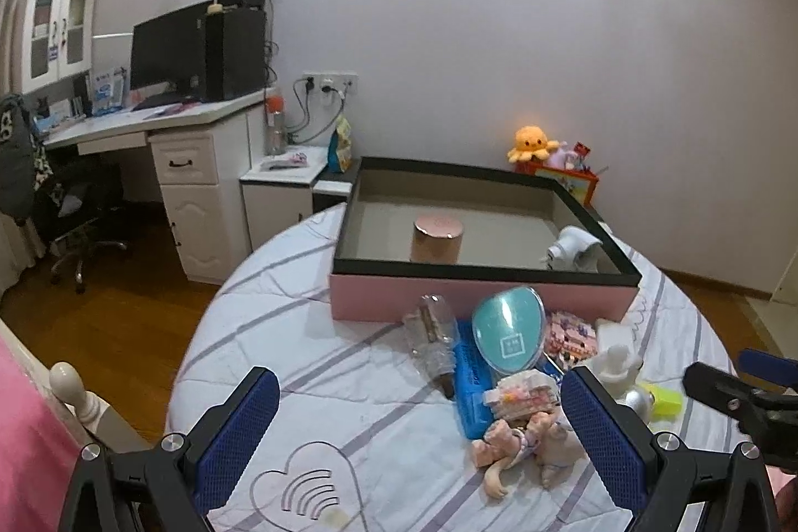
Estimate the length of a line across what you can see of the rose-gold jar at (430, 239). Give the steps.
Physical size ~ 4.4 cm
Edges: (412, 238), (461, 242)
Apparent size = sqrt((461 - 412)**2 + (242 - 238)**2) = 49 px
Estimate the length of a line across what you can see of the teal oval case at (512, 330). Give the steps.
Physical size ~ 5.2 cm
Edges: (475, 343), (545, 320)
Apparent size = sqrt((545 - 475)**2 + (343 - 320)**2) = 74 px
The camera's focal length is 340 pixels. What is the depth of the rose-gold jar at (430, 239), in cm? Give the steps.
Distance = focal length * physical size / apparent size = 340 * 4.4 / 49 = 30.5 cm
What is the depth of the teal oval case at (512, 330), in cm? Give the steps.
Distance = focal length * physical size / apparent size = 340 * 5.2 / 74 = 23.9 cm
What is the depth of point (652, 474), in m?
0.053
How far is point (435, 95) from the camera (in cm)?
130.0
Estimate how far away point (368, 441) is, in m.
0.188
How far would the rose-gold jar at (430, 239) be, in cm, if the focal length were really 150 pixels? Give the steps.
Distance = focal length * physical size / apparent size = 150 * 4.4 / 49 = 13.5 cm
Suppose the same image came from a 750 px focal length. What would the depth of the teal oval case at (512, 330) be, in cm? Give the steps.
Distance = focal length * physical size / apparent size = 750 * 5.2 / 74 = 52.7 cm
